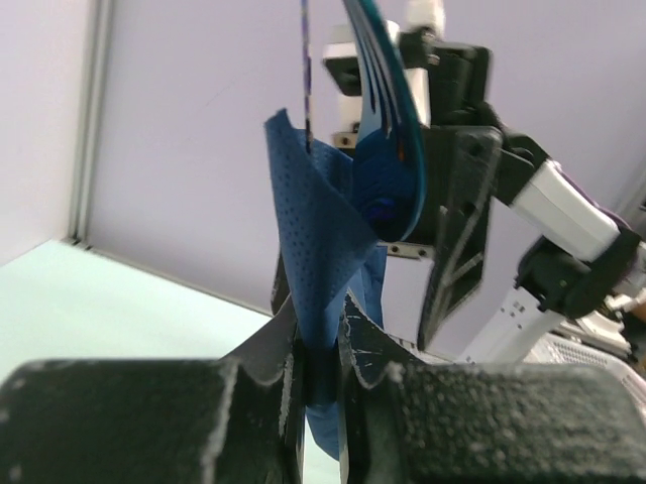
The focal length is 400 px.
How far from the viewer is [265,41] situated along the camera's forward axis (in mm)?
698

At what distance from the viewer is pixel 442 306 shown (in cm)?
23.8

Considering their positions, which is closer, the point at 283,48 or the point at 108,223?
the point at 283,48

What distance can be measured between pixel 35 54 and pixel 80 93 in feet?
0.41

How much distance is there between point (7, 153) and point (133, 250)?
314 millimetres

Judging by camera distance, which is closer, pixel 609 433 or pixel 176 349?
pixel 609 433

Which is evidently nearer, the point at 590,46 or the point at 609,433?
the point at 609,433

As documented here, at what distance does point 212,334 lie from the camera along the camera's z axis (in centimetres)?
74.2

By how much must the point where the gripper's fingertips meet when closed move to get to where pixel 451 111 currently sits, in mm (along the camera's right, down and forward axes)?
(98, -121, 153)

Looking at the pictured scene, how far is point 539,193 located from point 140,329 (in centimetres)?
64.8

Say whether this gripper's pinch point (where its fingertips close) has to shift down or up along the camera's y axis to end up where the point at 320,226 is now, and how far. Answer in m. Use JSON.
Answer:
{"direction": "up", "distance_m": 0.022}

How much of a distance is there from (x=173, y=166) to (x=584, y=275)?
2.403 ft

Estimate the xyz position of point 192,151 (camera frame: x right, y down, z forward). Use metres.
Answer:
(-0.269, -0.187, 0.788)

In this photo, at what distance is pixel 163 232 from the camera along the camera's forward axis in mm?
862

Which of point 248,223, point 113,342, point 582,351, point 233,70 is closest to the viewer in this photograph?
point 113,342

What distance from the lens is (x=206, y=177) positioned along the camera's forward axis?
80.8cm

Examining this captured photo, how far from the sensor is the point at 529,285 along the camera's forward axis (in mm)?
518

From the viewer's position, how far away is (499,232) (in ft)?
2.66

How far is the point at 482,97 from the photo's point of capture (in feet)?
1.01

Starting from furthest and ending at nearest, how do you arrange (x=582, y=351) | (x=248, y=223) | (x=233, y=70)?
(x=582, y=351), (x=248, y=223), (x=233, y=70)

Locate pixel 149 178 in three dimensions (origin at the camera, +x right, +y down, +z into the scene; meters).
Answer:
(-0.367, -0.137, 0.815)

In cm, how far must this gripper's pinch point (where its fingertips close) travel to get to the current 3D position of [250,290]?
78.4

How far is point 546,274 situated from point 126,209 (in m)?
0.80

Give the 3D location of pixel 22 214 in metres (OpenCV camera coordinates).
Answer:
(-0.548, -0.056, 0.703)

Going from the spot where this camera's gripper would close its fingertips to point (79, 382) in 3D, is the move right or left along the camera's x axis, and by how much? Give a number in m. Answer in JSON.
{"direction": "left", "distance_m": 0.019}

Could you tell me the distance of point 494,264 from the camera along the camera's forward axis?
0.84 metres

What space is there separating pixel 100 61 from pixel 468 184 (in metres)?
0.76
